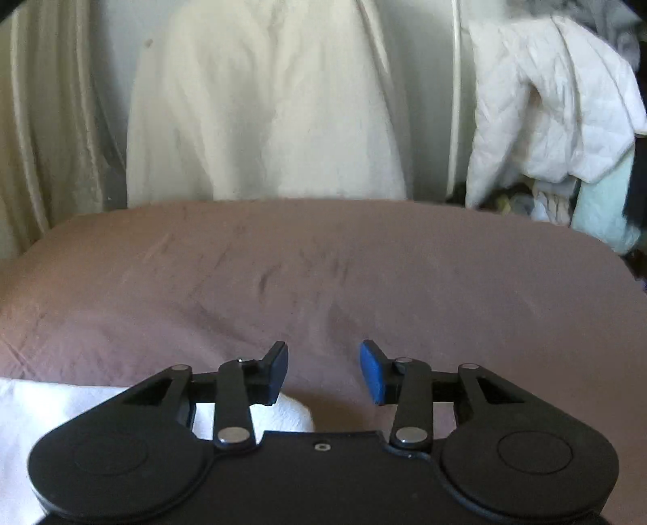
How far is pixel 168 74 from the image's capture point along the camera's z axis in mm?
536

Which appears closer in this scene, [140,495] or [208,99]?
[140,495]

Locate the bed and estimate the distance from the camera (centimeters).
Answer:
(324,275), 33.6 centimeters

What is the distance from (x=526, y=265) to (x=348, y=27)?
51.4 cm

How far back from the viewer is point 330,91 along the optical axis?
501mm

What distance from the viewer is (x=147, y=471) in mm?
42

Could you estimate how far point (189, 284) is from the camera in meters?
0.347

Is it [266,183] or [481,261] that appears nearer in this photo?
[481,261]

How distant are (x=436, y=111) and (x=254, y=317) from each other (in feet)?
1.759

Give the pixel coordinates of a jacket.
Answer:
(550,101)

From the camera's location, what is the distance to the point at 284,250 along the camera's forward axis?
379 millimetres

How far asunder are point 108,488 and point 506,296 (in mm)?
341

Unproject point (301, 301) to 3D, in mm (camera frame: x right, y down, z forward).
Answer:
(-16, 20, 307)

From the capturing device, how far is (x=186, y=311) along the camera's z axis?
31.1 centimetres

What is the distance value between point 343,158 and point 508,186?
39.5 cm

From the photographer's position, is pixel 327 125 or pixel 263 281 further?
pixel 327 125

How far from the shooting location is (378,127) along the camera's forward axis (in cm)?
51.1

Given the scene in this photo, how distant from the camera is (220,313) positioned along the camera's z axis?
30.5 cm

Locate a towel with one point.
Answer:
[53,408]

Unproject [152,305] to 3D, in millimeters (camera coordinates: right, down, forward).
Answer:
(-195, 28, 323)
